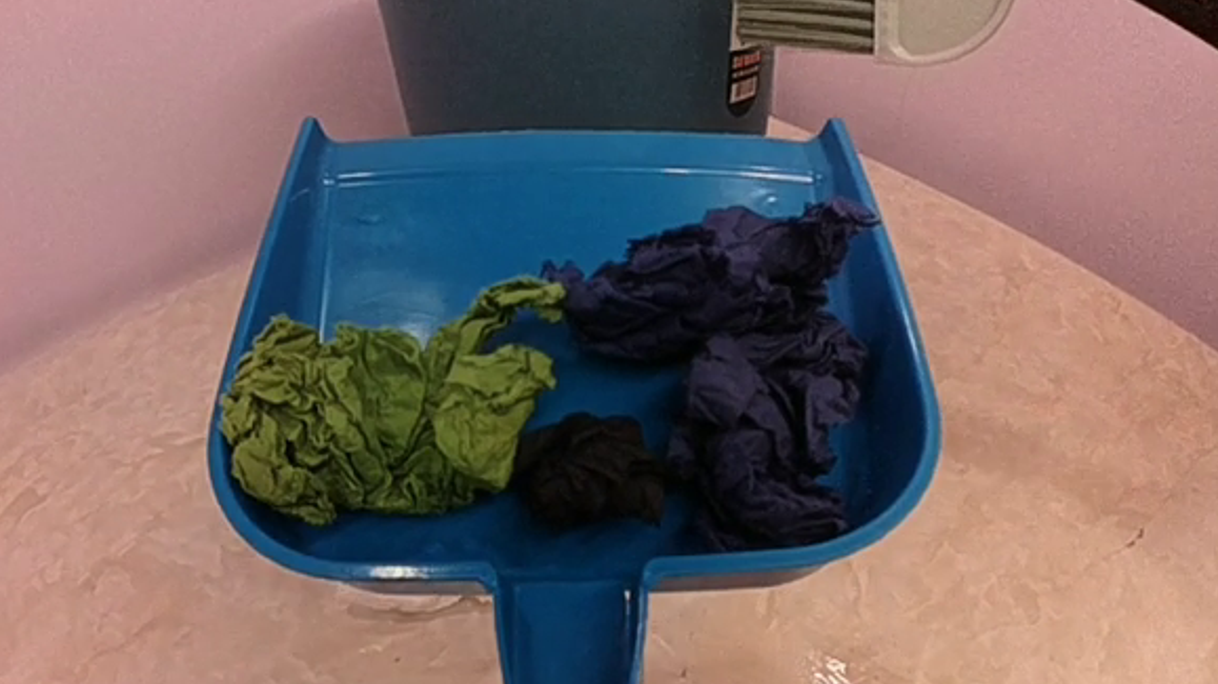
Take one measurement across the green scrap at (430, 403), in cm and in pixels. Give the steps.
True size ≈ 5.6 cm
Edges: (223, 436), (553, 384)
Apparent size = √((553 - 223)² + (436 - 384)²) = 334 px
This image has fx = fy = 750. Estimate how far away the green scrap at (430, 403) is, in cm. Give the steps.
Depth = focal length · true size / apparent size = 750 · 5.6 / 334 = 12.6 cm
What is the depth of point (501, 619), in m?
0.090
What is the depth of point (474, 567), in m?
0.094
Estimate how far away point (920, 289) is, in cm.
48.6
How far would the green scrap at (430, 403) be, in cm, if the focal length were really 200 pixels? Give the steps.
Depth = focal length · true size / apparent size = 200 · 5.6 / 334 = 3.4 cm
